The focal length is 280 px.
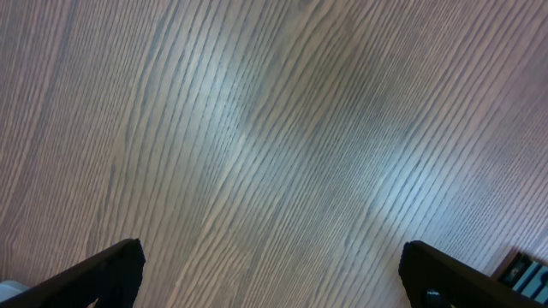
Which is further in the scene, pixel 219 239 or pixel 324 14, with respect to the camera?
pixel 219 239

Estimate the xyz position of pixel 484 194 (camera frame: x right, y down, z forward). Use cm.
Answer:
(24.9, 4.9, 32.2)

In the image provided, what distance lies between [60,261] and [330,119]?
375 mm

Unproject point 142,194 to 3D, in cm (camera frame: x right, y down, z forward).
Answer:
(-15.1, 4.9, 32.4)

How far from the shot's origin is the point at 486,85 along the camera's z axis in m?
0.293

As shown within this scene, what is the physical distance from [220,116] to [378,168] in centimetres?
18.6

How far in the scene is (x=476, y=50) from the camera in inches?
11.20

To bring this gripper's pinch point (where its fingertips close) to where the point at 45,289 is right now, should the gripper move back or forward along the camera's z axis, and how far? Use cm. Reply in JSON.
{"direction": "back", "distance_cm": 3.5}

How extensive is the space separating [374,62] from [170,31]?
0.693 ft

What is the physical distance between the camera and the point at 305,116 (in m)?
0.301

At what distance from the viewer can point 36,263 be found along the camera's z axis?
0.347 meters

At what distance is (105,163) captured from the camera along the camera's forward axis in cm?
31.5

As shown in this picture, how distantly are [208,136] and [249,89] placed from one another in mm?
69

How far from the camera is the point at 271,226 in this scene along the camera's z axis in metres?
0.333

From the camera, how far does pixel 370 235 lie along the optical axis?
1.101 ft

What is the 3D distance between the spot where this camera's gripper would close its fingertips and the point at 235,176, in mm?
227

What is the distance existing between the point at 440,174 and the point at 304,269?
19.8cm

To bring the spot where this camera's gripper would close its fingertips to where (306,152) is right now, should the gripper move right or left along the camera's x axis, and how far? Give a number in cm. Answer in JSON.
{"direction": "right", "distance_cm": 4.0}

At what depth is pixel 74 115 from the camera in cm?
30.1

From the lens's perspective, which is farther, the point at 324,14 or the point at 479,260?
the point at 479,260

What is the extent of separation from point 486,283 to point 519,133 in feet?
1.100

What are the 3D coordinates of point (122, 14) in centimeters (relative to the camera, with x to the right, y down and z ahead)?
(-14.9, -13.9, 27.7)

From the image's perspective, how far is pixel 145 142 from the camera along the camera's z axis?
0.308m

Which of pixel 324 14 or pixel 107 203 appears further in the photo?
pixel 107 203

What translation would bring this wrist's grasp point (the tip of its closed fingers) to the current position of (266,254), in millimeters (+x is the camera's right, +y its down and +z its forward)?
(-6, 91, 248)

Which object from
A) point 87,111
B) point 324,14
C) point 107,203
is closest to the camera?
point 324,14

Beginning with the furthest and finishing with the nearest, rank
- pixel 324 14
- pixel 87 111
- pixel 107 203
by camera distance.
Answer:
1. pixel 107 203
2. pixel 87 111
3. pixel 324 14
